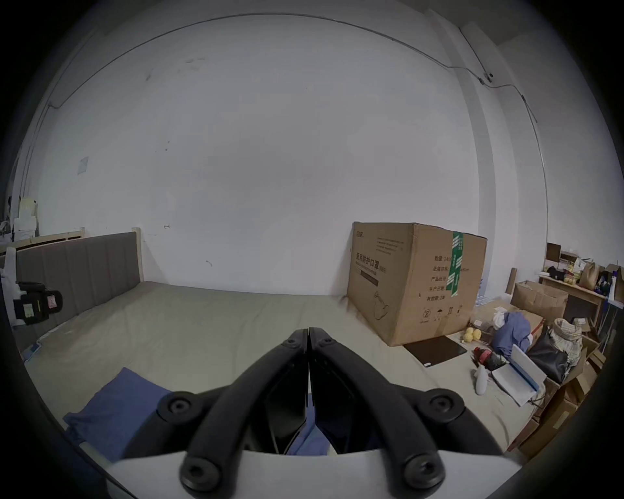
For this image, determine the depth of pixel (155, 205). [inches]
~36.9in.
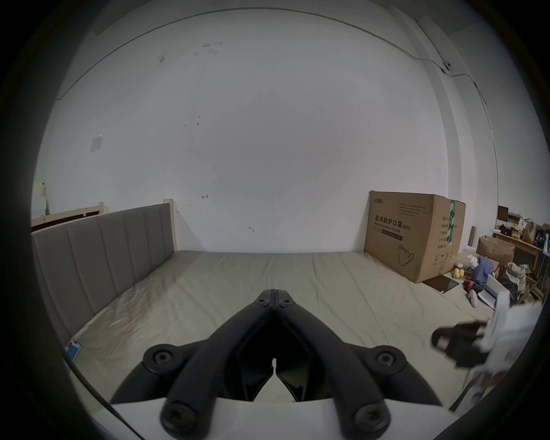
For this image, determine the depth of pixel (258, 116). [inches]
~38.7in.
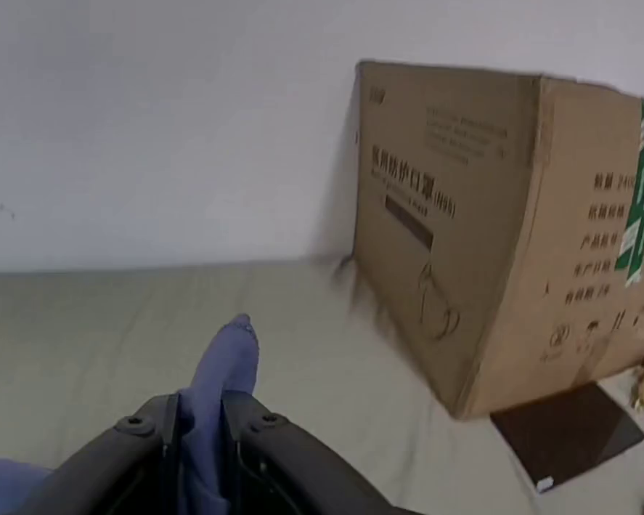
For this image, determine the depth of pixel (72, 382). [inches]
~23.0in.
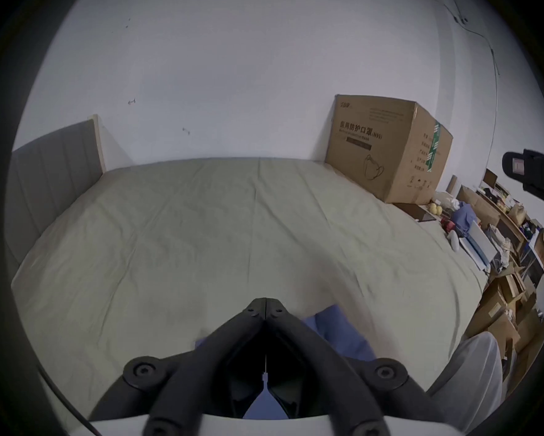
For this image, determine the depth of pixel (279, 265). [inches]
~13.4in.
